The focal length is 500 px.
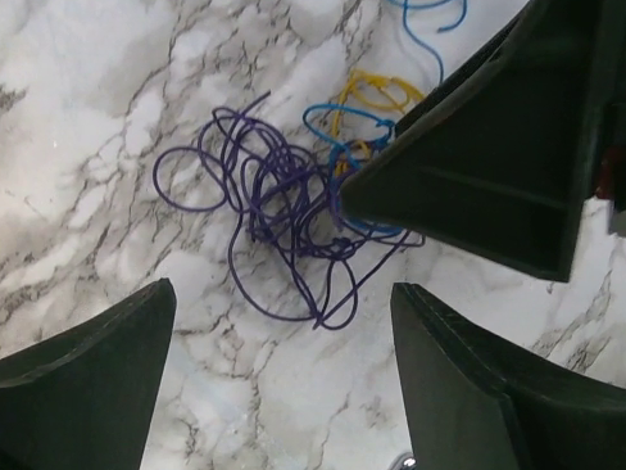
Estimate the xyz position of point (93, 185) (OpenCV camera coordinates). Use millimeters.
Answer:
(-104, -23, 235)

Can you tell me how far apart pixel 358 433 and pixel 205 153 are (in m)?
0.163

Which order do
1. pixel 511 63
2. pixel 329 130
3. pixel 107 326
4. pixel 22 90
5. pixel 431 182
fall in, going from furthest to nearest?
pixel 329 130 > pixel 22 90 > pixel 431 182 > pixel 511 63 > pixel 107 326

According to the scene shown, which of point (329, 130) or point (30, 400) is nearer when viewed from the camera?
point (30, 400)

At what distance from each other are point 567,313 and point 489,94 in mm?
213

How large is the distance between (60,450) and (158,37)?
22.1 cm

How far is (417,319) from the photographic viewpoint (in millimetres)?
118

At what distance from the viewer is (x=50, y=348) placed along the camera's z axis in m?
0.091

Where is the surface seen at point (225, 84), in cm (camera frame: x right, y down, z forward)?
(-4.5, -7.7, 25.7)

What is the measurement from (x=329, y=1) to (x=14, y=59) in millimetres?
163

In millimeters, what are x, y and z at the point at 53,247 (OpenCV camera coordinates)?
(-119, 6, 228)

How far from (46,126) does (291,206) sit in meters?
0.122

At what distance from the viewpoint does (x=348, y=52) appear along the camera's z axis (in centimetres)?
27.8

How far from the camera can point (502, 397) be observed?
71mm

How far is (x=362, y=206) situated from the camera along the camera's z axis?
0.589 ft

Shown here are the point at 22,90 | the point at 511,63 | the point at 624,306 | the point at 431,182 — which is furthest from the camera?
the point at 624,306

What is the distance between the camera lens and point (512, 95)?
135 mm

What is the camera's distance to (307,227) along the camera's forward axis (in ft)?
0.857

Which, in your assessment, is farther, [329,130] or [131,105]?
[329,130]

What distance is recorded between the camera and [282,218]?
0.844 ft

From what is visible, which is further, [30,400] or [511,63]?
[511,63]

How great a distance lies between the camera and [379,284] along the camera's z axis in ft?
0.885

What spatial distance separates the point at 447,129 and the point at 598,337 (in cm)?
22.7
